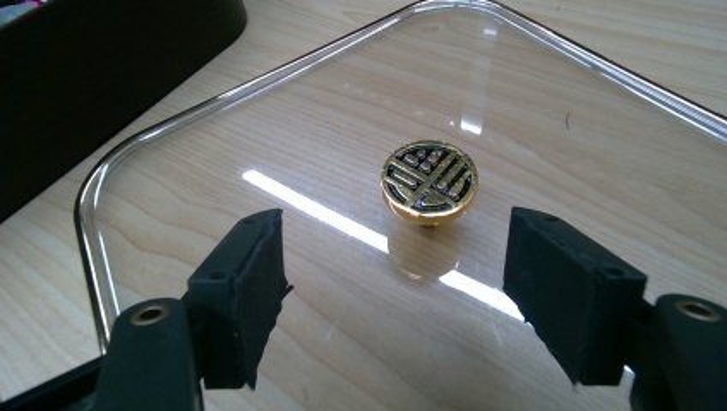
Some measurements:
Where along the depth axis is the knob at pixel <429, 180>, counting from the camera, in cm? Estimated at 12.5cm.
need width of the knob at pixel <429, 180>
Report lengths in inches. Looks like 1.3in.
